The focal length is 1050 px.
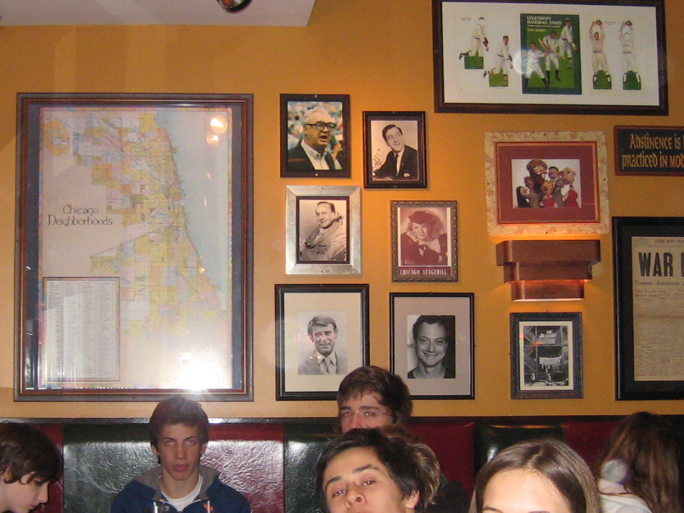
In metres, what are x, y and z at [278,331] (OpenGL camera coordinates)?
(-0.32, -0.37, -5.12)

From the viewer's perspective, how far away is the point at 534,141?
5.42 metres

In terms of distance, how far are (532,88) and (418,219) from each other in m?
0.89

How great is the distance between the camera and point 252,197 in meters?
5.16

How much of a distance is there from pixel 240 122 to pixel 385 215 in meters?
0.85

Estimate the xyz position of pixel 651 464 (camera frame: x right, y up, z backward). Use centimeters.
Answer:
(113, -77, -398)

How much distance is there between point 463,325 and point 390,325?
0.37m

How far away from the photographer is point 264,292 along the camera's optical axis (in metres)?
5.14

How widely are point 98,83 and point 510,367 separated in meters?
2.47

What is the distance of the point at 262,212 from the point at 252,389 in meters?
0.87

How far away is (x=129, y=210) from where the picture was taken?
5.08m

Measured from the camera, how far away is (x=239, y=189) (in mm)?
5156

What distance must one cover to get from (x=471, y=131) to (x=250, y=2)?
143cm

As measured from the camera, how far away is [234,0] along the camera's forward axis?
4059 mm

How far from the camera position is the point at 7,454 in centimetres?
334

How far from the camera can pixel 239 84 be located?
522 centimetres

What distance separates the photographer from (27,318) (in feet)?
16.4

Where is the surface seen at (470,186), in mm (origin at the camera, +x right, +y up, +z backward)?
(631, 345, -5353)
